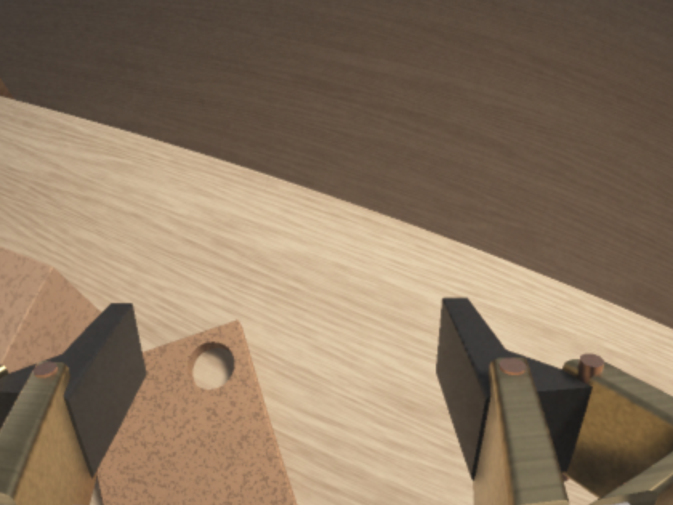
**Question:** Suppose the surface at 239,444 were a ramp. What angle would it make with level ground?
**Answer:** about 0°

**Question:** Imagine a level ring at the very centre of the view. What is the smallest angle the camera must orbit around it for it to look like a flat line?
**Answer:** about 60°

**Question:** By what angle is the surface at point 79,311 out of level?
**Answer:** about 90°

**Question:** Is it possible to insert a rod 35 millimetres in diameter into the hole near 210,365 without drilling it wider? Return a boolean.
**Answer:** false

